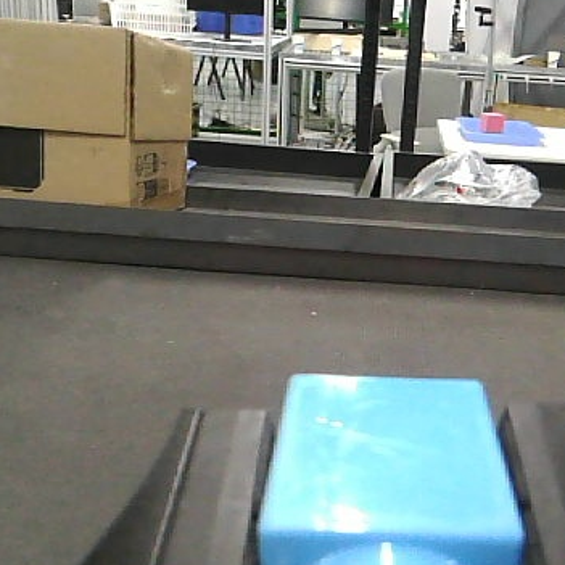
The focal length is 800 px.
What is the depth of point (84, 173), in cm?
100.4
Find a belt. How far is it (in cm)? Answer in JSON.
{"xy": [63, 356], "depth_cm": 77.4}
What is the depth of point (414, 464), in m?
0.09
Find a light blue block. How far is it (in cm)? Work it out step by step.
Position in the image: (387, 486)
Edge pixels: (259, 517), (522, 517)
Span in the image = 522 - 259 = 263 px
True span ≈ 2.8 cm
Distance = focal length × true span / span in the image = 800 × 2.8 / 263 = 8.5 cm
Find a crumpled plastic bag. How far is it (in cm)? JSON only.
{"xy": [467, 179], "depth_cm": 171.4}
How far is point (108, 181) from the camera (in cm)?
100.7
